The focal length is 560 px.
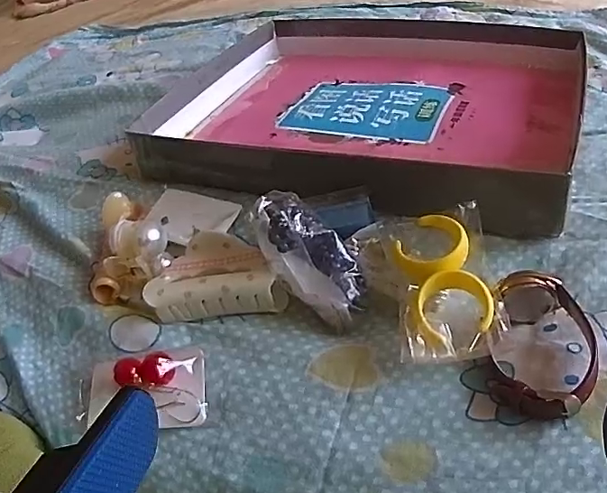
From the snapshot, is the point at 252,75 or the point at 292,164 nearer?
the point at 292,164

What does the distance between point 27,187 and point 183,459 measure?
305 mm

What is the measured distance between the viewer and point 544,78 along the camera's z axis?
16.29 inches

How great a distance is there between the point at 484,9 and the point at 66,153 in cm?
46.0

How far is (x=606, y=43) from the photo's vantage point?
446 mm

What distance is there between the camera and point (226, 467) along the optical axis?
0.242 metres

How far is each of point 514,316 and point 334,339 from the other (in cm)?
8.9

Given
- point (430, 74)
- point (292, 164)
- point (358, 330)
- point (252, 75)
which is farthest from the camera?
point (252, 75)

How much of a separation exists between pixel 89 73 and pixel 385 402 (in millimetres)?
564

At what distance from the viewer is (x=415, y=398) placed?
237mm

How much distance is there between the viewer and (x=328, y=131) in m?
0.401

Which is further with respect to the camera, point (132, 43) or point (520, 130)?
point (132, 43)

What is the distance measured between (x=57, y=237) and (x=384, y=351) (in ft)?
0.818

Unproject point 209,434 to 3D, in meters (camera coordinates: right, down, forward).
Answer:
(-0.047, 0.089, 0.253)

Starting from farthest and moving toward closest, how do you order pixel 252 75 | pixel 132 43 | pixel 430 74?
pixel 132 43 → pixel 252 75 → pixel 430 74

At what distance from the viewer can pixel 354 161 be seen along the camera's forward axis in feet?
0.995

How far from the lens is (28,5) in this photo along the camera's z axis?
1.127 m

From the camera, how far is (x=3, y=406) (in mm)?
300

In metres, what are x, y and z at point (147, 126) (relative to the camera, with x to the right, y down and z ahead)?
(-0.121, -0.090, 0.406)

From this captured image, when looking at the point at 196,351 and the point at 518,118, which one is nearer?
the point at 196,351

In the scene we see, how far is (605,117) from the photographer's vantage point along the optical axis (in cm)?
35.7

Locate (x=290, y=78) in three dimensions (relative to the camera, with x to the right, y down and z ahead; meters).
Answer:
(-0.014, -0.153, 0.490)

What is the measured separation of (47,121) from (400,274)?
1.541 ft
